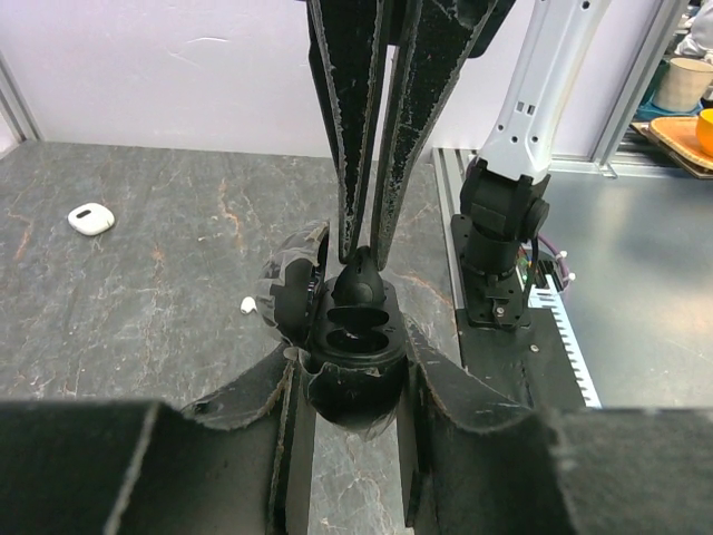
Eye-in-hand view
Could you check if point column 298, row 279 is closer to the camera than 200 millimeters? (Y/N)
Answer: Y
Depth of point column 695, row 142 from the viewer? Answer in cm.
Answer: About 77.4 centimeters from the camera.
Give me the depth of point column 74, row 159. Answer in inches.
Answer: Its depth is about 27.7 inches.
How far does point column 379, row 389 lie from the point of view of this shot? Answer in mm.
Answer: 98 millimeters, roughly.
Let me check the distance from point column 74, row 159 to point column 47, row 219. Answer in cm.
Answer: About 16.3 centimeters.
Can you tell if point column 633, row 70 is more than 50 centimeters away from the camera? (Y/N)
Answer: Y
